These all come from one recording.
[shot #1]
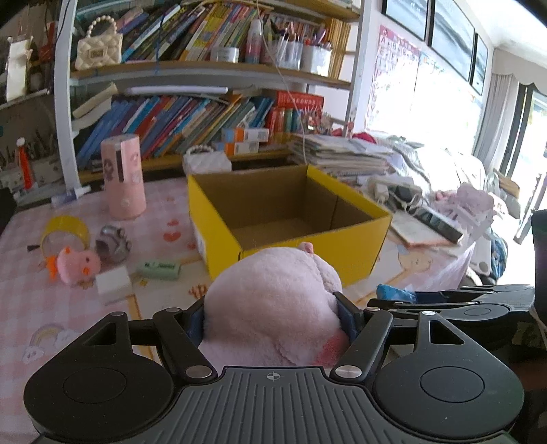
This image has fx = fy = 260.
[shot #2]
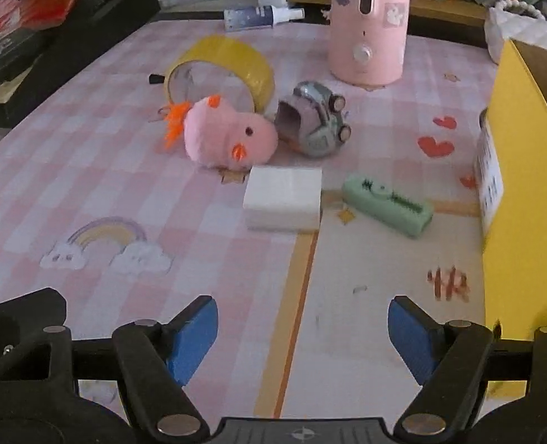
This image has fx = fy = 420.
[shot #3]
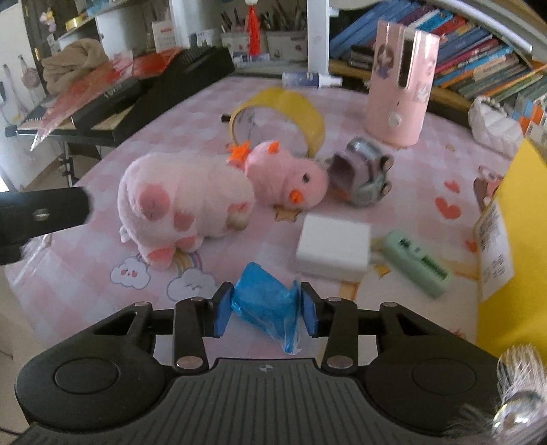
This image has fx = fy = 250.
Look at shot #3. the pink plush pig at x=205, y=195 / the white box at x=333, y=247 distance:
9.4 cm.
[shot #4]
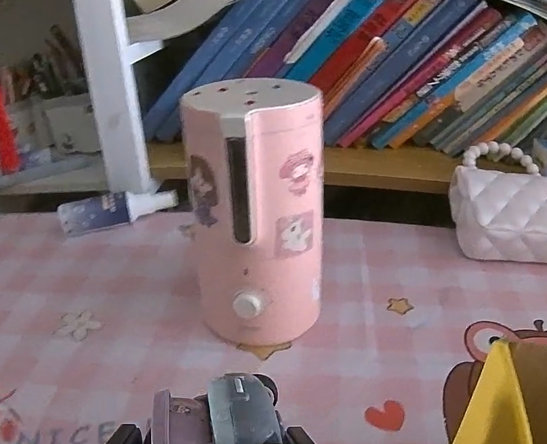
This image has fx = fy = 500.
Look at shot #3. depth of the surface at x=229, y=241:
21.0 cm.
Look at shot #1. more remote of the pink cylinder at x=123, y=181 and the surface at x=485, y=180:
The surface at x=485, y=180.
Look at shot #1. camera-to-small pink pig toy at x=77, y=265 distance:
28.5 cm.
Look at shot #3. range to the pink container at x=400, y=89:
23.7 cm.
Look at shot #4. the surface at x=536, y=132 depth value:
50.8 cm.
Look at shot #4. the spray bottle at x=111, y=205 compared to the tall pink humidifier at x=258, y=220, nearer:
The tall pink humidifier.
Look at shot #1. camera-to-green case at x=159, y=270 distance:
33.8 cm.
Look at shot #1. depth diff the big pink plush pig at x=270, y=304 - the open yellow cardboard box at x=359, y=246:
-22.3 cm.
